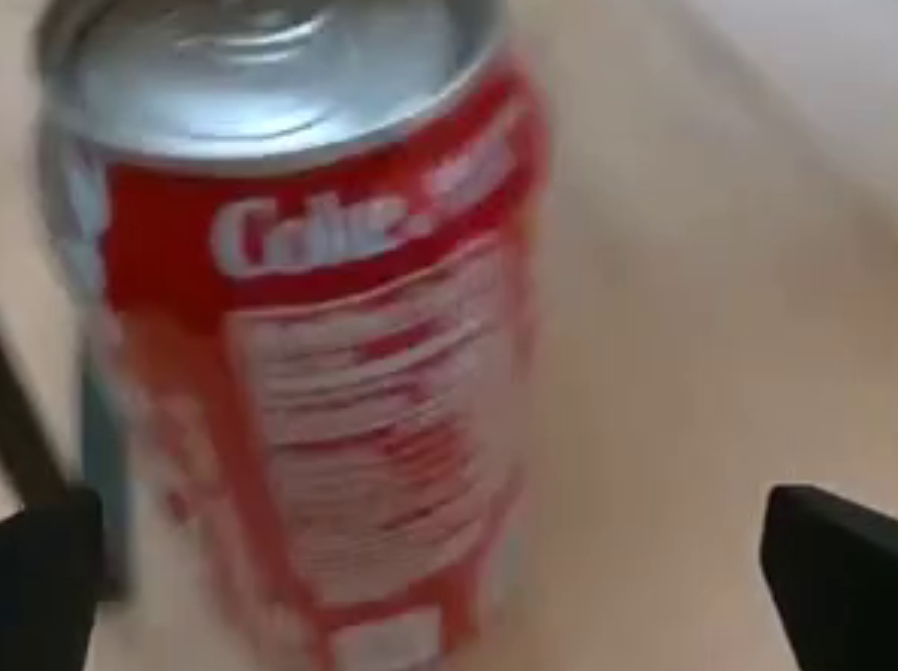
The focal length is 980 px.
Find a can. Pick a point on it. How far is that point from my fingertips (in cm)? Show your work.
Where the fingertips would meet: at (444, 519), depth ≈ 10.9 cm
Can: at (294, 131), depth ≈ 10.0 cm
Ahead = object depth - fingertip depth = 10.0 - 10.9 = -0.9 cm
Right of the fingertips ≈ -1.6 cm
Down from the fingertips ≈ -4.1 cm
Straight-line distance = √(ahead² + right² + down²) = √((-0.9)² + (-1.6)² + (-4.1)²) = 4.5 cm
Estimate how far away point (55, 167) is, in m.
0.108
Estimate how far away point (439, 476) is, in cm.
13.4
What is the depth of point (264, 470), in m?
0.124
